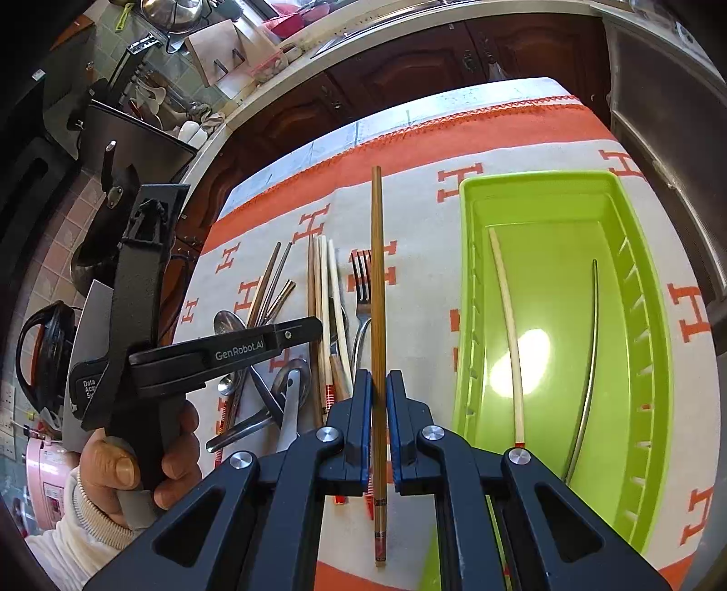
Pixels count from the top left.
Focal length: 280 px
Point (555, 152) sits 198 mm from the camera.
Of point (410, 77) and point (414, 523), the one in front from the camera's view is point (414, 523).
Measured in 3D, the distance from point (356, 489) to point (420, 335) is 140 mm.
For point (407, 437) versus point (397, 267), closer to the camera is point (407, 437).
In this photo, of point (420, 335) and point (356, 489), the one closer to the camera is point (356, 489).
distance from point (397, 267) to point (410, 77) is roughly 634 mm
